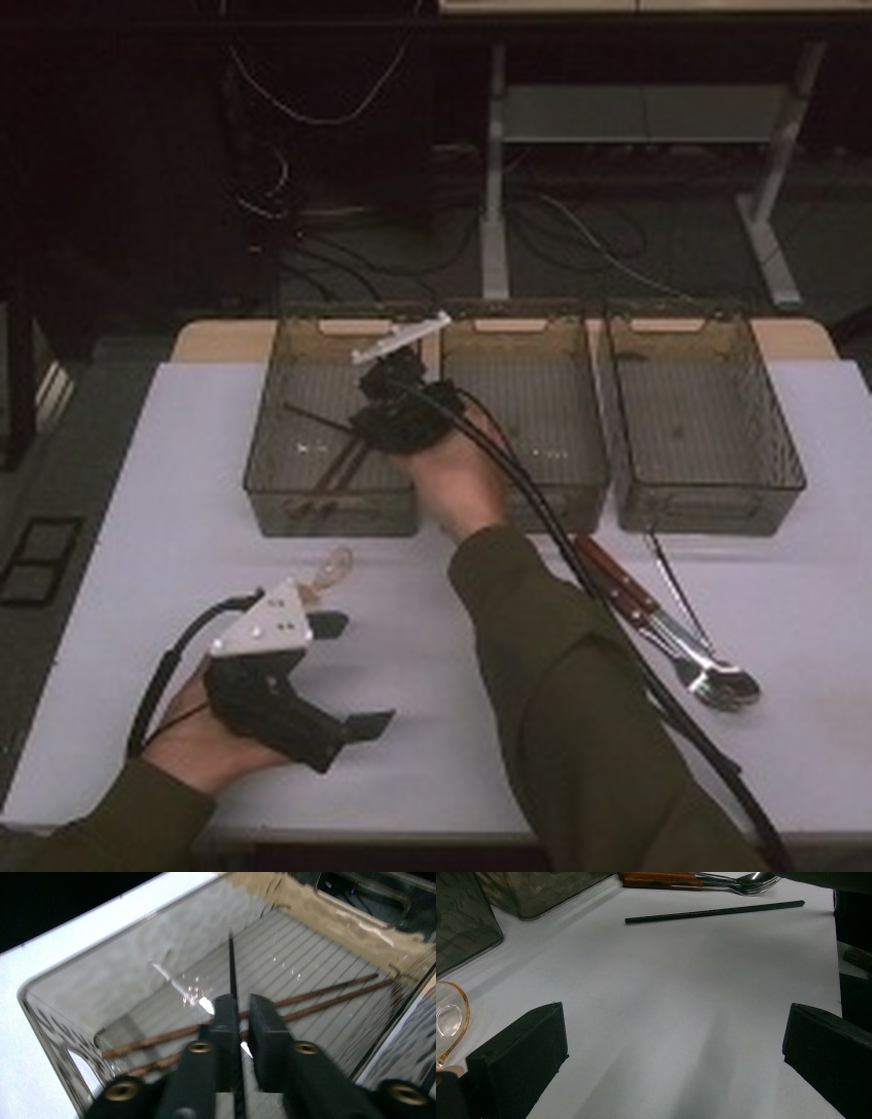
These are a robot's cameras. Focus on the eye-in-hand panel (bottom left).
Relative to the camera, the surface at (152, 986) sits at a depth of 0.20 meters.
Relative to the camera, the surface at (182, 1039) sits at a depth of 0.18 meters.
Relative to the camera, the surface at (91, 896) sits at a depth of 0.34 meters.
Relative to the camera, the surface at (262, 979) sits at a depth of 0.21 meters.
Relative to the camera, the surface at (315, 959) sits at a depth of 0.22 meters.
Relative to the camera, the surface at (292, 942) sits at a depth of 0.24 meters.
